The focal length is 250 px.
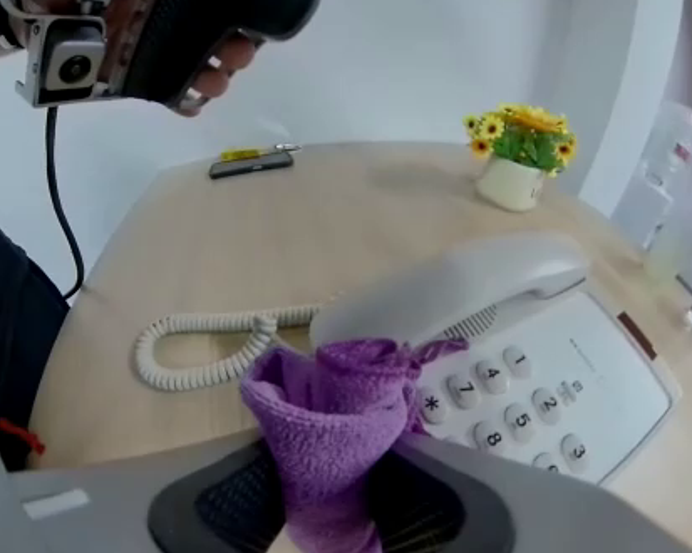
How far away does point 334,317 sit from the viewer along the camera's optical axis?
14.2 centimetres

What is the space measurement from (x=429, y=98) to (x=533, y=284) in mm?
763

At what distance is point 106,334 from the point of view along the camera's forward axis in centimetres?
17.7

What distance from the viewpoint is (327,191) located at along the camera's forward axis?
40.0cm

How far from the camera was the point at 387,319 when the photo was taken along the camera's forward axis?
0.414 feet

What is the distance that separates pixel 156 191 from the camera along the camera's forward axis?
16.97 inches

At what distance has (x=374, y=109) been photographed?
2.114ft

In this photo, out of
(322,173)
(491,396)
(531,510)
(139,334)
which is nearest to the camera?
(531,510)

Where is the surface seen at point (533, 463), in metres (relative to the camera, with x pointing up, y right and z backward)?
(-0.085, 0.091, -0.085)

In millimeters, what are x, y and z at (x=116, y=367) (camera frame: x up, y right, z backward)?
(-70, -188, -154)

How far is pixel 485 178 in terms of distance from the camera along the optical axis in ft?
1.332

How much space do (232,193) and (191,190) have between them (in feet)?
0.334

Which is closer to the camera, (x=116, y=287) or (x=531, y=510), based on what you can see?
(x=531, y=510)

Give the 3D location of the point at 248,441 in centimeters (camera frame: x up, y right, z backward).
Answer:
(-5.5, -3.3, -7.1)

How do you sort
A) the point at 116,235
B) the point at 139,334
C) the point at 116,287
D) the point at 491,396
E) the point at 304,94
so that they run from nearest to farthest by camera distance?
1. the point at 491,396
2. the point at 139,334
3. the point at 116,287
4. the point at 116,235
5. the point at 304,94

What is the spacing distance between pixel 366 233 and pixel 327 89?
20.03 inches

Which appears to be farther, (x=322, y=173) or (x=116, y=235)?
(x=322, y=173)

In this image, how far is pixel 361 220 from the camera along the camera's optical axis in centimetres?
33.3

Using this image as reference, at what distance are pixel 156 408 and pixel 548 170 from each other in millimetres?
580

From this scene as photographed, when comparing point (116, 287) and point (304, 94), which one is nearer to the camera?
point (116, 287)

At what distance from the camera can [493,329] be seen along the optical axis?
13.9 cm

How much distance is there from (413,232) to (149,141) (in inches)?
25.94

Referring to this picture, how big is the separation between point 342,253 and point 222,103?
55.1cm
